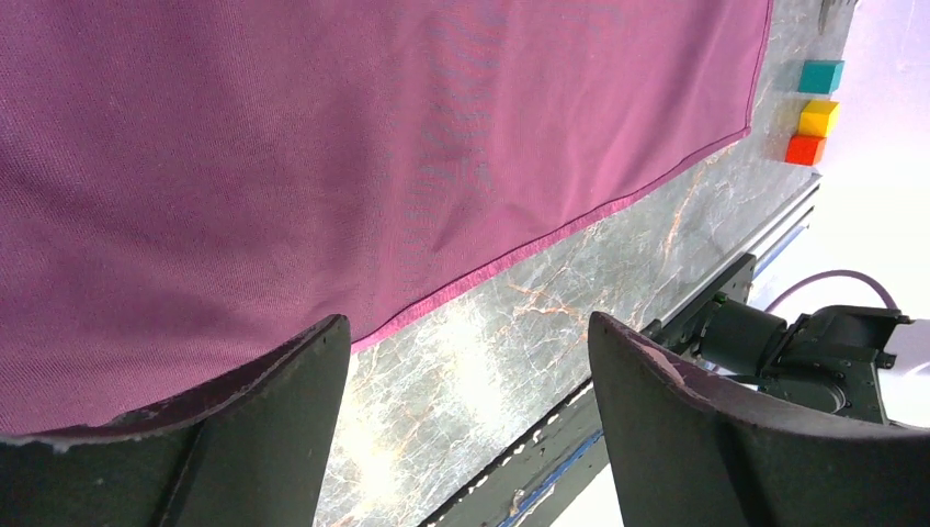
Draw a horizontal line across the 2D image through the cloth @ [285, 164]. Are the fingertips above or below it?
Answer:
below
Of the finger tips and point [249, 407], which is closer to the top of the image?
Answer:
the finger tips
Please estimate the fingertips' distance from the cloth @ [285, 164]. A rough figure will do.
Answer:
3 inches
